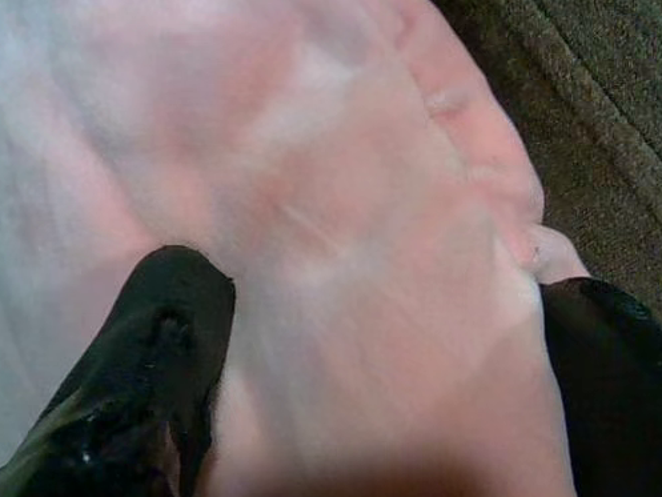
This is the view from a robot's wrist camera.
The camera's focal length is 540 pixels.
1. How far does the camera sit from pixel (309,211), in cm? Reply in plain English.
In camera coordinates, pixel (309,211) has a depth of 8.7 centimeters.
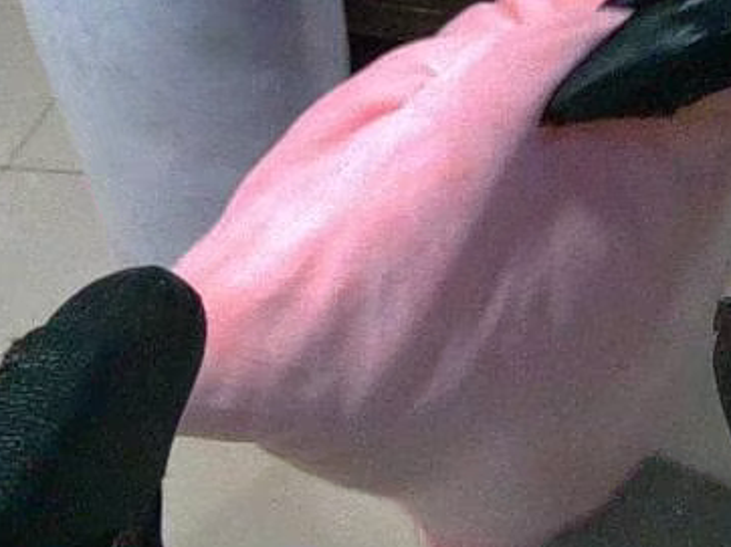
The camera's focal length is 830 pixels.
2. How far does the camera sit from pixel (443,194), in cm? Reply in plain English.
In camera coordinates, pixel (443,194) has a depth of 22.3 centimeters.
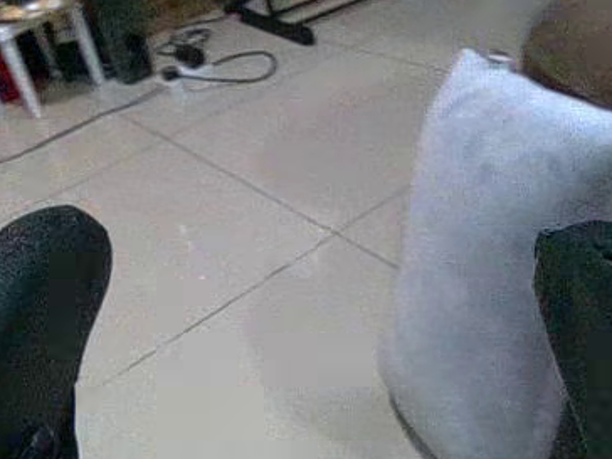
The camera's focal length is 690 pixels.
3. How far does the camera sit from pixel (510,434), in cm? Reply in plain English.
In camera coordinates, pixel (510,434) has a depth of 66.5 centimeters.
